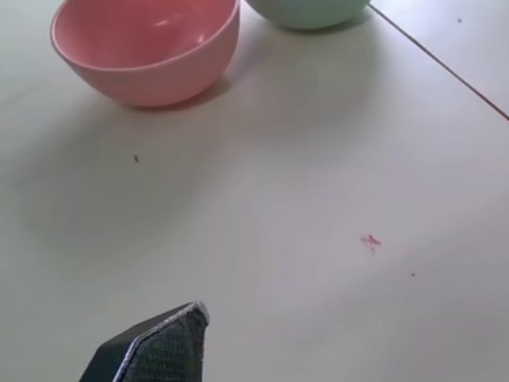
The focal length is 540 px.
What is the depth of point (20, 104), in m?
0.400
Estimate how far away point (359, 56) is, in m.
0.403
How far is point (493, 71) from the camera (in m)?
0.380
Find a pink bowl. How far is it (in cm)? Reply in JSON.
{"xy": [148, 30], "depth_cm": 41.7}
